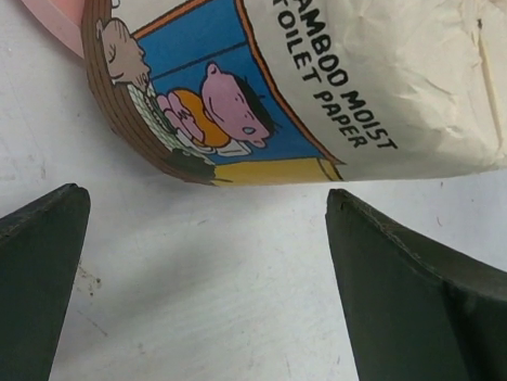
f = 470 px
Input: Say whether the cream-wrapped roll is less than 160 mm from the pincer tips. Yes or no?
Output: Yes
